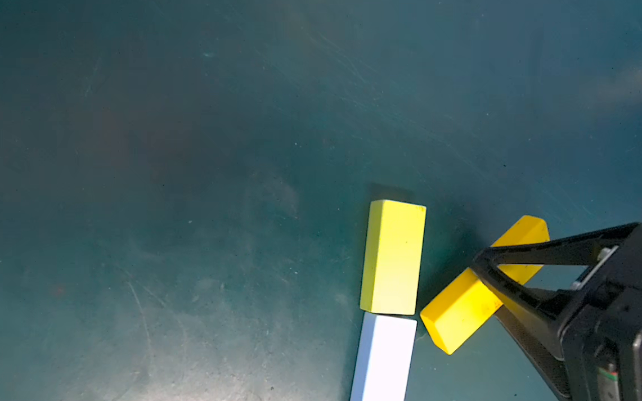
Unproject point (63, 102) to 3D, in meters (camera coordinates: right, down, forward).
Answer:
(-0.111, -0.039, 0.163)

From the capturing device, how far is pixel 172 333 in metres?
0.176

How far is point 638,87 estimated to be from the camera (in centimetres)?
31.6

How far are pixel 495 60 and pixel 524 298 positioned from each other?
0.147m

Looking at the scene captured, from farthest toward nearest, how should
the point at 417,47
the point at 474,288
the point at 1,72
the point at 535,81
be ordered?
the point at 535,81
the point at 417,47
the point at 474,288
the point at 1,72

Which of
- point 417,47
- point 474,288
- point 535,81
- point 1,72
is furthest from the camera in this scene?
point 535,81

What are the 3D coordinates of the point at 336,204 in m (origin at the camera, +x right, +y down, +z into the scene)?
(0.008, 0.004, 0.213)

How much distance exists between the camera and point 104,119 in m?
0.169

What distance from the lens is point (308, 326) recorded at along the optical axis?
0.204m

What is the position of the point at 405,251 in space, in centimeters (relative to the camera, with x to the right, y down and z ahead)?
(4.7, 2.8, 21.3)

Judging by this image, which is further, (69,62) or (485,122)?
(485,122)

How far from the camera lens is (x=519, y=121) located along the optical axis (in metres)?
0.267

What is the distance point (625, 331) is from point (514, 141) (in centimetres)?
15.5

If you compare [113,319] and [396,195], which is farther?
[396,195]

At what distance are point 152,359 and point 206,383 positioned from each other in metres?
0.030

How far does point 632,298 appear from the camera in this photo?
142 mm

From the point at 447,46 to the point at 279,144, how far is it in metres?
0.121

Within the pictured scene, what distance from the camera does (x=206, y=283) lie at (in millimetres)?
183

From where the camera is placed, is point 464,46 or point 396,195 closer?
point 396,195

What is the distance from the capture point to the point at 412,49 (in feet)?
0.767

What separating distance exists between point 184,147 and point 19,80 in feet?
0.223

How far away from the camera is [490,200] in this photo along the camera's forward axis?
257 mm

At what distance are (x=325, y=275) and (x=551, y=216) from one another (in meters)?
0.178
